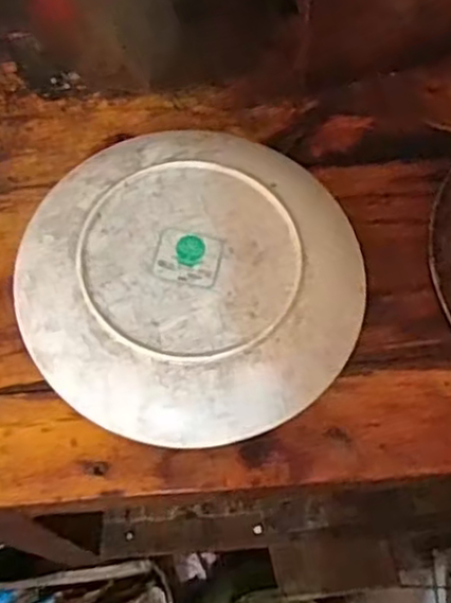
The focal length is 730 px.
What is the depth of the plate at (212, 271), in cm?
41.2
